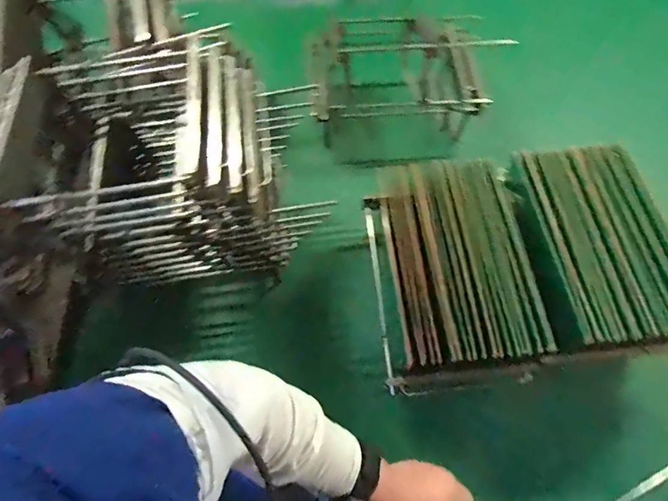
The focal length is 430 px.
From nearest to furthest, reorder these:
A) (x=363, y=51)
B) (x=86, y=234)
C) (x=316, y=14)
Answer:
1. (x=86, y=234)
2. (x=363, y=51)
3. (x=316, y=14)

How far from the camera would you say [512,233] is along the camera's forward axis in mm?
1160

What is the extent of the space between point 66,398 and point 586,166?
1.406m

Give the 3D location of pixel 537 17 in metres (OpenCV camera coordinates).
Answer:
(0.899, -1.026, 1.776)

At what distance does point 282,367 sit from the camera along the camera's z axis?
1676mm

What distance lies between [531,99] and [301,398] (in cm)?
206.0

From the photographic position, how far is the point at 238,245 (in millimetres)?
1273

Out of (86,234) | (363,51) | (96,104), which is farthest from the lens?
(363,51)

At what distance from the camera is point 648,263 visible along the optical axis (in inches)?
44.92

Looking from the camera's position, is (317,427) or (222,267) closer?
(317,427)

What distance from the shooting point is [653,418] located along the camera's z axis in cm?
150.9

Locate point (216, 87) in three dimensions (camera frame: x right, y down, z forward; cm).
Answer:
(-27.8, -38.8, 99.2)

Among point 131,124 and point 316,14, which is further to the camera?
point 316,14

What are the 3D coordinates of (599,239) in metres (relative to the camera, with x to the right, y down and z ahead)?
(0.749, -0.032, 1.189)

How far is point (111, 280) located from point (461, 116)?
1.365 metres

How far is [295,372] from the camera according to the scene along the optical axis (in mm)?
1649

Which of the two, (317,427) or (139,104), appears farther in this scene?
(139,104)

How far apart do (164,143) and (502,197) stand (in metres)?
1.101

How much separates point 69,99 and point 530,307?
4.552 ft

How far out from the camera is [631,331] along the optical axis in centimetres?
106.8

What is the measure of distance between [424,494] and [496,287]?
726 mm

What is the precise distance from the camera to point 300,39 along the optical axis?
219.8 centimetres

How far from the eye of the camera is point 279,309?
68.55 inches
